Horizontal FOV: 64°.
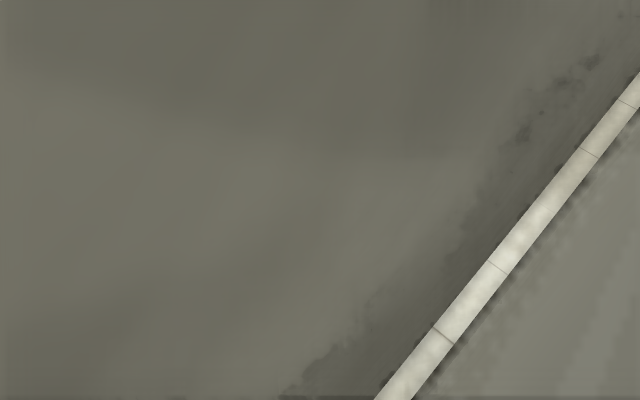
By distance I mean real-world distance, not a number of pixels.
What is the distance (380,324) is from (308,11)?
0.505 meters

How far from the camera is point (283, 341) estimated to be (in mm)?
298

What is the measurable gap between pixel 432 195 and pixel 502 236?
1.255m

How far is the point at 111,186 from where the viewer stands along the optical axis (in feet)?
0.358

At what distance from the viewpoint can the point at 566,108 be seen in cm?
72.9

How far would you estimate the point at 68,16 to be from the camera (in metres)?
0.079

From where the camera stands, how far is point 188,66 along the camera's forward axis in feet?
0.345

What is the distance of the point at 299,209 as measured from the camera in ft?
0.644

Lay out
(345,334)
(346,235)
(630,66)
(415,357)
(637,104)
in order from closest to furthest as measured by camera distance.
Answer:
(346,235) → (345,334) → (630,66) → (415,357) → (637,104)

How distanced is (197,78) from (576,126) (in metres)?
1.178

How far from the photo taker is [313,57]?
0.139 metres

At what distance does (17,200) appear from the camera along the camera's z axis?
3.64 inches

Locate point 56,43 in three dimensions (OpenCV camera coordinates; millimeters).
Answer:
(-42, -25, 80)

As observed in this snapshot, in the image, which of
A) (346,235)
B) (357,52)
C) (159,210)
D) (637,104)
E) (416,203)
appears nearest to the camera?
(159,210)

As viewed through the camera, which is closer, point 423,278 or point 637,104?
point 423,278

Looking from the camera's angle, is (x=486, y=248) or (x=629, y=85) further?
(x=629, y=85)

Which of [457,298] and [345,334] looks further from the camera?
[457,298]

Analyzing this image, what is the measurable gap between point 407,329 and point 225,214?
81.7cm

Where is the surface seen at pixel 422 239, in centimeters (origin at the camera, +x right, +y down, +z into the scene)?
(9.2, 3.5, 45.7)

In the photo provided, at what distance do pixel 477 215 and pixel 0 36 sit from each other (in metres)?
0.659

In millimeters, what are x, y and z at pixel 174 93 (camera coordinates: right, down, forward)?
(-31, -22, 107)

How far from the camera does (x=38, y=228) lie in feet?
0.329

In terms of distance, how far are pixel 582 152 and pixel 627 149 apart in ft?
6.167
